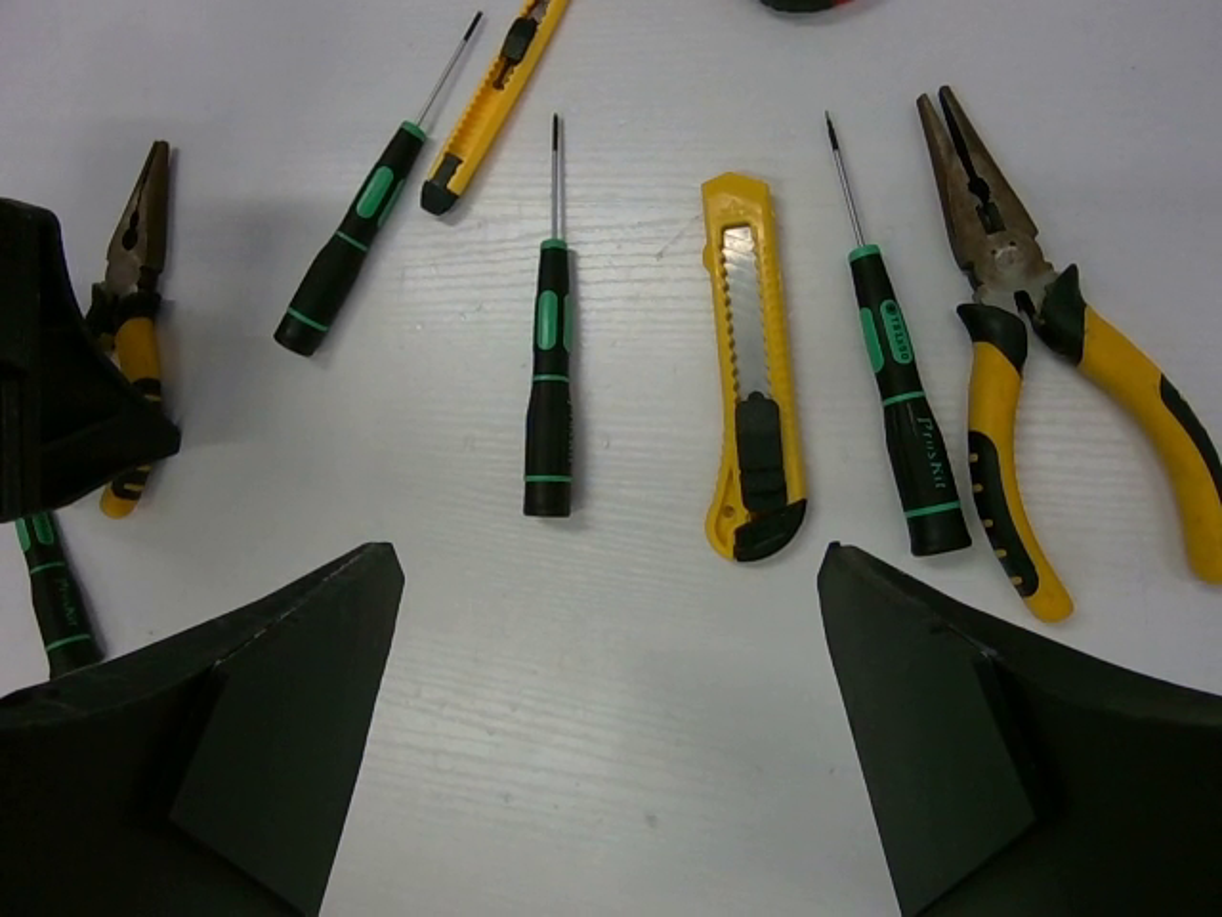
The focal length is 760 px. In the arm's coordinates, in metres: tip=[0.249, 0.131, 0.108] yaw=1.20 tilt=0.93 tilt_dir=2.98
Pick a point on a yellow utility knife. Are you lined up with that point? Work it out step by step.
Yellow utility knife: pixel (749, 373)
Where the gripper would land if lowered straight down: (699, 531)
Offset right in the image ~ 0.017 m
Offset up in the image ~ 0.052 m
Image right, in the arm's axes = (cos(yaw), sin(yaw)) = (cos(1.20), sin(1.20)) = (0.362, 0.932)
Image up, in the arm's axes = (-sin(yaw), cos(yaw)) = (-0.932, 0.362)
Move = offset right * image right + offset up * image up = 0.017 * (0.362, 0.932) + 0.052 * (-0.932, 0.362) = (-0.042, 0.035) m
Goal = tip + move = (0.249, 0.131) + (-0.042, 0.035) = (0.207, 0.166) m
Length of the move = sqrt((-0.042)**2 + 0.035**2) = 0.055 m
Lined up (within 0.02 m)? 0.055 >= 0.02, so no
